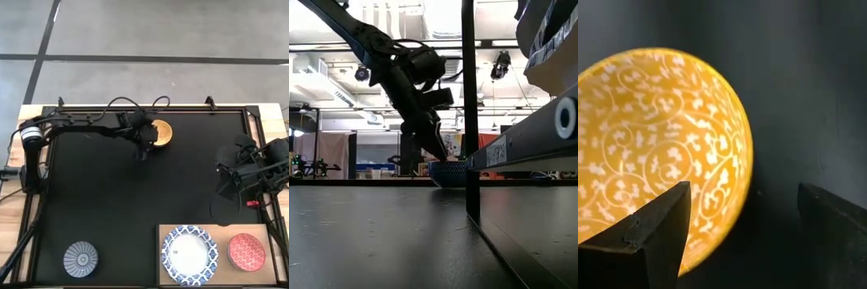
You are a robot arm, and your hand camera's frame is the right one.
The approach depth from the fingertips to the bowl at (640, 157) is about 6.6 cm.
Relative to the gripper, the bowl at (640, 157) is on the left.
